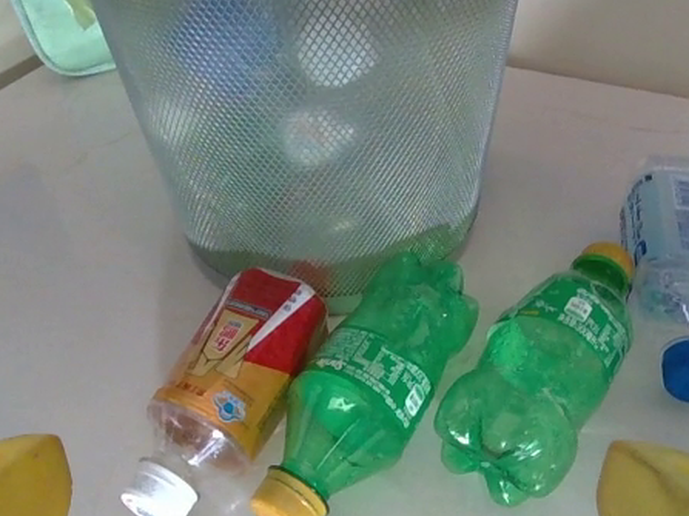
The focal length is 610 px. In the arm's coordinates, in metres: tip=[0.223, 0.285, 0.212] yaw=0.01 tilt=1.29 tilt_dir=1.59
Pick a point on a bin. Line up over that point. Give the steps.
Bin: pixel (299, 83)
Spot straight below the gripper: below the picture
Error right in the picture ≈ -0.016 m
Error up in the picture ≈ 0.195 m
Picture right, in the arm's axes = (cos(yaw), sin(yaw)) = (cos(0.01), sin(0.01)) = (1.000, 0.010)
Picture up, in the arm's axes = (-sin(yaw), cos(yaw)) = (-0.010, 1.000)
Move = error right * picture right + error up * picture up = -0.016 * (1.000, 0.010) + 0.195 * (-0.010, 1.000) = (-0.018, 0.195) m
Goal = tip + move = (0.223, 0.285) + (-0.018, 0.195) = (0.205, 0.480) m
Distance to move = sqrt((-0.018)^2 + 0.195^2) = 0.196 m
Lined up before the move (within 0.02 m)? 0.196 >= 0.02, so no
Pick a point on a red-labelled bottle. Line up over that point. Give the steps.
Red-labelled bottle: pixel (235, 361)
Spot straight below the gripper: below the picture
Error right in the picture ≈ -0.055 m
Error up in the picture ≈ 0.130 m
Picture right, in the arm's axes = (cos(yaw), sin(yaw)) = (cos(0.01), sin(0.01)) = (1.000, 0.010)
Picture up, in the arm's axes = (-sin(yaw), cos(yaw)) = (-0.010, 1.000)
Move = error right * picture right + error up * picture up = -0.055 * (1.000, 0.010) + 0.130 * (-0.010, 1.000) = (-0.056, 0.129) m
Goal = tip + move = (0.223, 0.285) + (-0.056, 0.129) = (0.167, 0.414) m
Distance to move = sqrt((-0.056)^2 + 0.129^2) = 0.141 m
Lined up before the move (within 0.02 m)? 0.141 >= 0.02, so no
